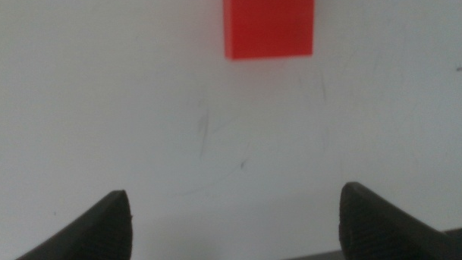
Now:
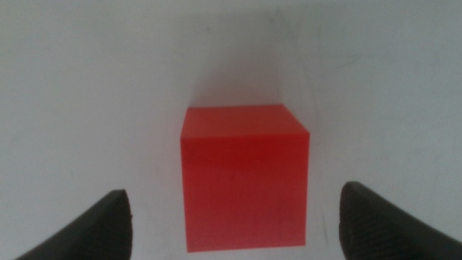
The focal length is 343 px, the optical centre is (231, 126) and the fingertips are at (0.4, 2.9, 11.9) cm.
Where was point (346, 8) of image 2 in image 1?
out of view
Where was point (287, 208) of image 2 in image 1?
[299, 25]
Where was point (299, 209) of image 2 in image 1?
[307, 26]
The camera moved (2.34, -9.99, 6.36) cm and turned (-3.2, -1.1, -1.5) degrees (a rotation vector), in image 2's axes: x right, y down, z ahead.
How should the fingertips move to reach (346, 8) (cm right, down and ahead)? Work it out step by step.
Match in image 1: out of view, so can't triangulate
Depth ≈ 16.1 cm
Right of the camera = (x - centre x) · depth / focal length = (346 - 231) · 16.1 / 343 = 5.4 cm
Down from the camera = (y - centre y) · depth / focal length = (8 - 126) · 16.1 / 343 = -5.5 cm
From the fingertips = (right, down, depth) - fingertips = (5.4, -5.5, 16.1) - (0.4, 2.9, 11.9) = (5.0, -8.4, 4.2) cm
Between the fingers? no
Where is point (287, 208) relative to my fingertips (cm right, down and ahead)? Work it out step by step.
Match in image 1: (299, 25)
Lens distortion: small
Without the rotation = (299, 25) rotated by (3.2, 1.1, 1.5) degrees = (310, 5)
Disparity in y = 5 - 208 = -203 px
Pixels from centre = 5 - 126 = -121 px
Depth = (focal length · move down - pixels from centre · move ahead) / disparity = (343 · (-9.99) - (-121) · 6.36) / (-203) = (-3426.57 - (-769.56)) / (-203) = -2657.01 / (-203) = 13.1 cm
Right of the camera = (x - centre x) · depth / focal length = (287 - 231) · 13.1 / 343 = 2.1 cm
Down from the camera = (y - centre y) · depth / focal length = (208 - 126) · 13.1 / 343 = 3.1 cm
From the fingertips = (right, down, depth) - fingertips = (2.1, 3.1, 13.1) - (0.4, 2.9, 11.9) = (1.7, 0.2, 1.2) cm
Between the fingers? maybe
